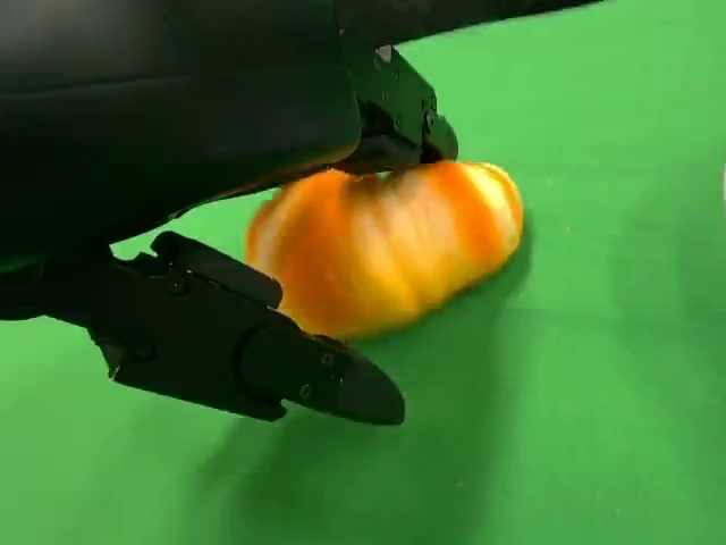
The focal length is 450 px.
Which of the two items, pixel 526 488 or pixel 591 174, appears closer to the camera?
pixel 526 488

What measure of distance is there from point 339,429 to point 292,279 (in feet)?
0.161

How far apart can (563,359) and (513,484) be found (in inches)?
1.55

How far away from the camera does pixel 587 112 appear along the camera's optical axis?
22.7 centimetres

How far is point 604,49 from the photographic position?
279 mm

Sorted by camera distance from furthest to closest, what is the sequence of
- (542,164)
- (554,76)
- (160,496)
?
1. (554,76)
2. (542,164)
3. (160,496)

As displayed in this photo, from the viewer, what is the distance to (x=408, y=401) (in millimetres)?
137

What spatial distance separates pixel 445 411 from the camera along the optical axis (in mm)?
129

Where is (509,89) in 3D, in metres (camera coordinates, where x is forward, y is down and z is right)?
(0.284, -0.119, 0.090)

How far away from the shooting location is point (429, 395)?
0.135 m

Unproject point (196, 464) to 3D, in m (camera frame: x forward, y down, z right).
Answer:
(0.149, 0.064, -0.058)

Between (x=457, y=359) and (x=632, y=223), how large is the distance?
8.2 cm

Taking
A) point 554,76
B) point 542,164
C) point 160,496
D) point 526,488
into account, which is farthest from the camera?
point 554,76

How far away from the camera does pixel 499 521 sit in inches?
4.04

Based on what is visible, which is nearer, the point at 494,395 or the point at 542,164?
the point at 494,395

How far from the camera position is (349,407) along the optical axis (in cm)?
10.9

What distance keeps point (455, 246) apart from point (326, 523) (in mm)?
89

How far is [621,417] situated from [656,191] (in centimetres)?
9.9

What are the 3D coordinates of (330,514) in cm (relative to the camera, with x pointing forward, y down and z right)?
(11.9, 6.5, -1.0)

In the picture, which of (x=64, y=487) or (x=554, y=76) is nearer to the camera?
(x=64, y=487)

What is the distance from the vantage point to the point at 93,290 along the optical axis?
75mm

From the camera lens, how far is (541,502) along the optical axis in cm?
10.2

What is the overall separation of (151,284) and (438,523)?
85 millimetres
